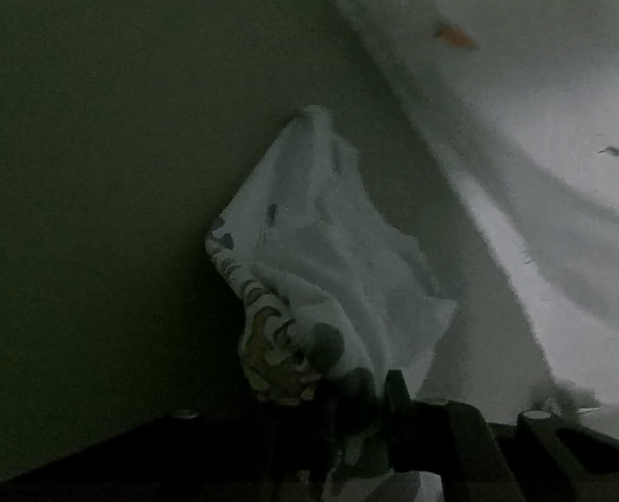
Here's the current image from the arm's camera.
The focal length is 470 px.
**Give me the depth of pixel (20, 80).**
264 mm

**camera to pixel (501, 182) distance pls**
724 mm

**Quick one: depth of pixel (107, 92)?**
320 mm

**Estimate the camera's range to pixel (600, 291).**
744 mm

**From the camera's point of view, is pixel (88, 420) more than 110 mm away? Yes or no?**
yes

**How far is pixel (126, 70) from me, looking through this camera?**
339 mm

